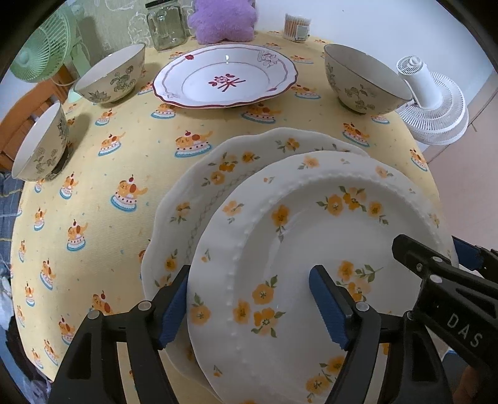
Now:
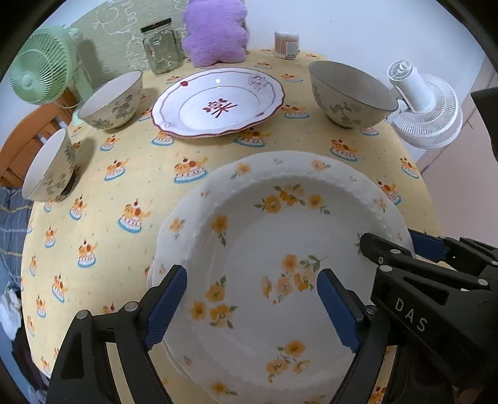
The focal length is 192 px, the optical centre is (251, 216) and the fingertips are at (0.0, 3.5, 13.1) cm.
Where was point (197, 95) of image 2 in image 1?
[202, 69]
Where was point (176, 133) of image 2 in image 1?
[180, 103]
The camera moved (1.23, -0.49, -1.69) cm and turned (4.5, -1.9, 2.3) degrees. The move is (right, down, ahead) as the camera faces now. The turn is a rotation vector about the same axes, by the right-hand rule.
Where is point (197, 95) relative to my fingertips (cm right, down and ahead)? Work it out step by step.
In image 1: (202, 69)
Lens distortion: too large to triangulate
Depth ≈ 24.6 cm
Right of the camera ≈ -8.4 cm
Down from the camera ≈ -18.8 cm
From the fingertips = (right, down, depth) - fingertips = (-8.4, -18.8, 24.6) - (0.0, 3.5, 13.1) = (-8.4, -22.3, 11.5) cm
Would the fingertips close on that exact spot? no
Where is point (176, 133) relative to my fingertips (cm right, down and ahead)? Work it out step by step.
In image 1: (180, 103)
Lens distortion: too large to triangulate
Depth ≈ 18.0 cm
Right of the camera ≈ -8.0 cm
Down from the camera ≈ -9.0 cm
From the fingertips = (right, down, depth) - fingertips = (-8.0, -9.0, 18.0) - (0.0, 3.5, 13.1) = (-8.0, -12.5, 4.9) cm
Would the fingertips close on that exact spot? no
